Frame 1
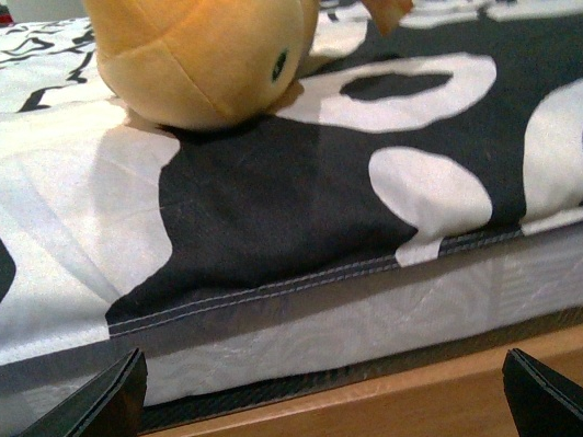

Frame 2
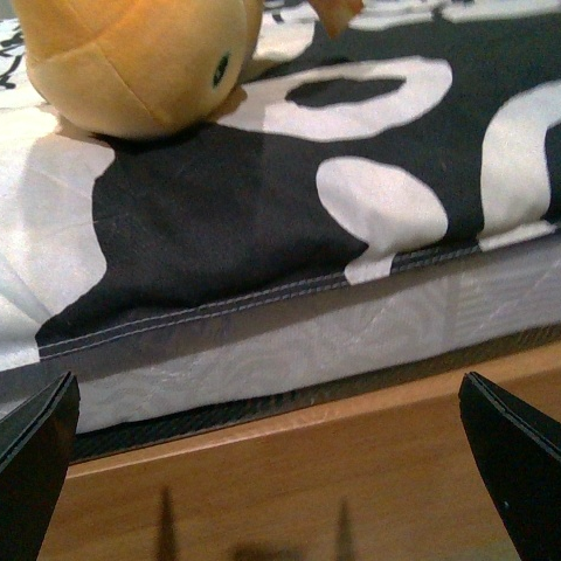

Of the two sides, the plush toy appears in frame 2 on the left.
